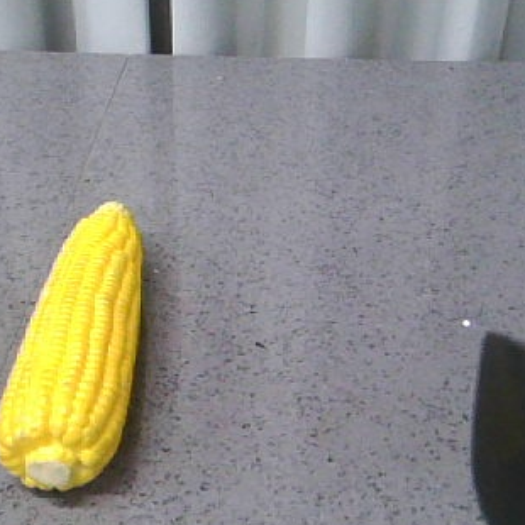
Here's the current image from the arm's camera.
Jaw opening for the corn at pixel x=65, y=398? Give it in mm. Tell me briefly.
It's about 48 millimetres across.
